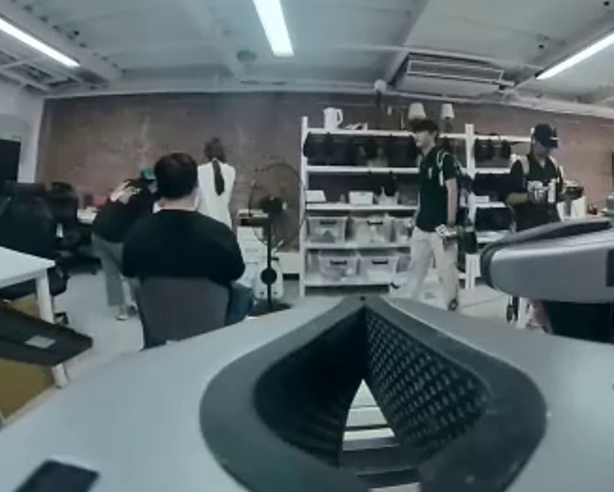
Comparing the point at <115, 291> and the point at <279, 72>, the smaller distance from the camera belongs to the point at <115, 291>.
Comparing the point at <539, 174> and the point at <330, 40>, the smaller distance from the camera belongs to the point at <539, 174>.
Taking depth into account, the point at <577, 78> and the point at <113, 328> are 6.2 metres apart.
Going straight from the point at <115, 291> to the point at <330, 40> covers 3.5 metres.
